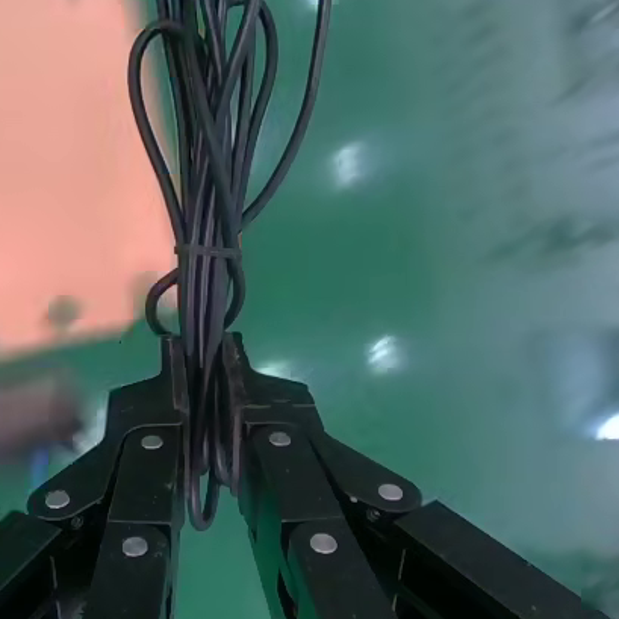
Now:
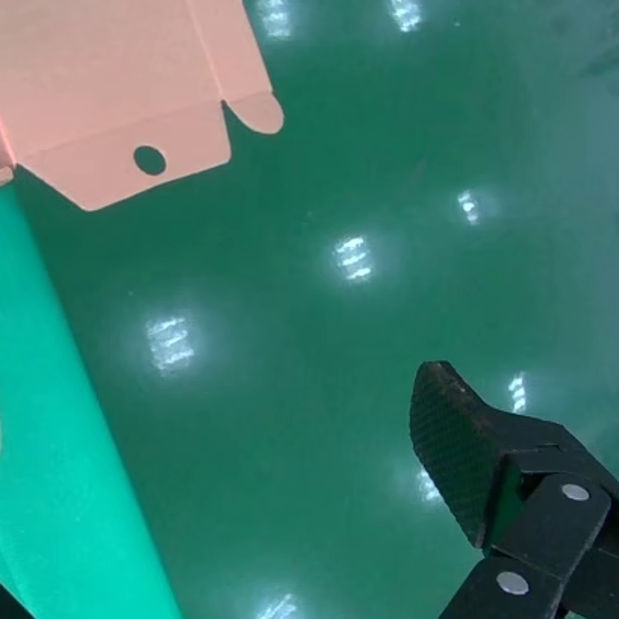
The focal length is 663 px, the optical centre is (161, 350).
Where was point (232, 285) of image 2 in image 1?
hidden
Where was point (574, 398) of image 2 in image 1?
hidden
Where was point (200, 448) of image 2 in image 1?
hidden
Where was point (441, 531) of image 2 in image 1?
out of view
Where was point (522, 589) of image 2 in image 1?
on the gripper
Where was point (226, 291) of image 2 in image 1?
hidden
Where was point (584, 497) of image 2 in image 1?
on the gripper
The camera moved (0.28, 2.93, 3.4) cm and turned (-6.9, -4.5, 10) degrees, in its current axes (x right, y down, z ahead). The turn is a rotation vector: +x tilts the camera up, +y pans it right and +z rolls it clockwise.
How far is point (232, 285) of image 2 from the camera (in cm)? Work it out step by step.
Same point in image 1: hidden, so can't triangulate
Depth by eye ≈ 57.4 cm
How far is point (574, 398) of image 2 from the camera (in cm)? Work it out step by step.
Same point in image 1: hidden, so can't triangulate
Depth by eye ≈ 94.8 cm
